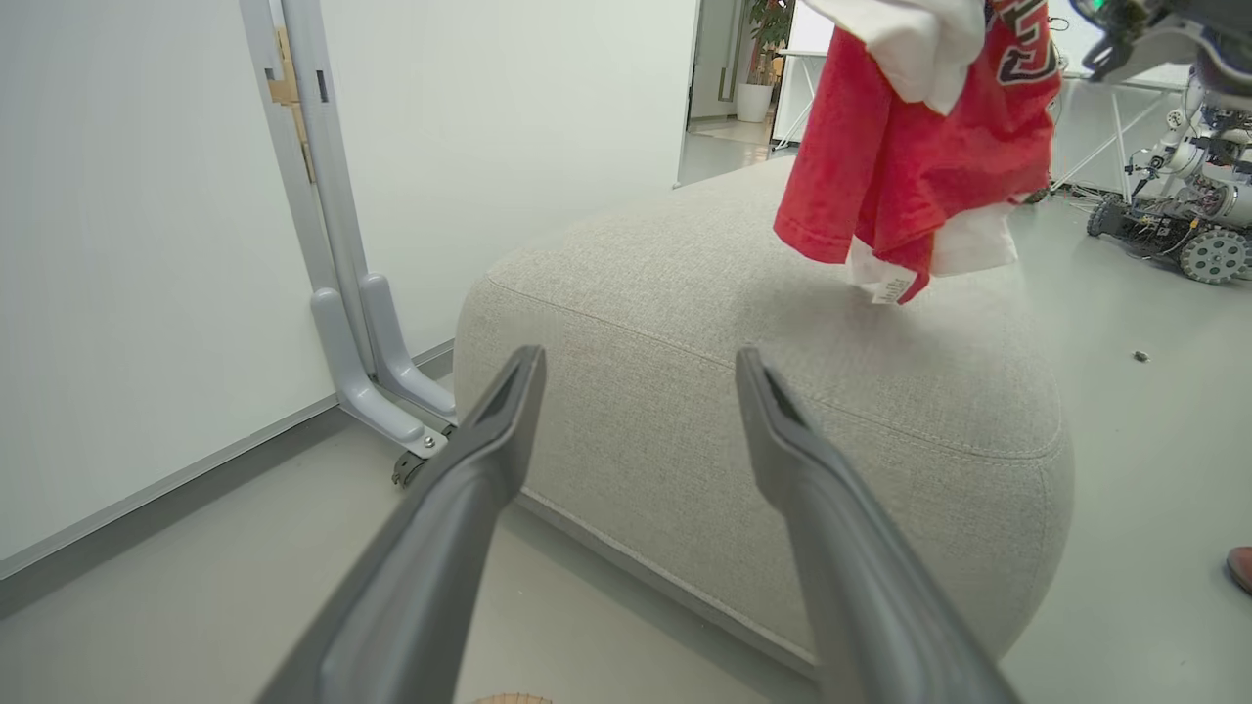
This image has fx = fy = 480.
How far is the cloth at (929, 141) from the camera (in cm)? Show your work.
True span ≈ 15.2 cm
Edge pixels: (814, 105), (1047, 178)
Apparent span = √((1047 − 814)² + (178 − 105)²) = 244 px
Depth = focal length × true span / apparent span = 480 × 15.2 / 244 = 29.9 cm
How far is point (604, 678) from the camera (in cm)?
45.8
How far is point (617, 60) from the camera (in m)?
1.010
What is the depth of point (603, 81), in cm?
99.2
